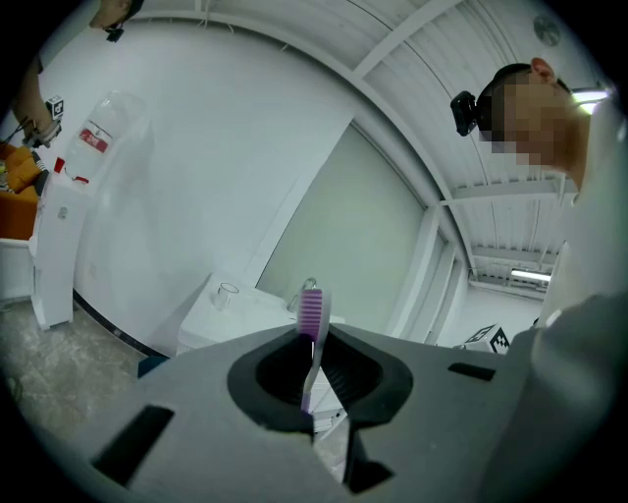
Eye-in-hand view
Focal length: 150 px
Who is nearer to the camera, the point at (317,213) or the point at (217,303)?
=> That would be the point at (217,303).
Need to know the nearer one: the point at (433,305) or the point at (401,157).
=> The point at (401,157) is in front.
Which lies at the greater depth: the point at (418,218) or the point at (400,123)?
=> The point at (418,218) is farther.
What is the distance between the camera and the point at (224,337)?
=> Its depth is about 356 mm.
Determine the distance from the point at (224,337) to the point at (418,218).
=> I'd say 2250 mm.
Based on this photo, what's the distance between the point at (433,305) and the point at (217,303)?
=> Around 2730 mm.
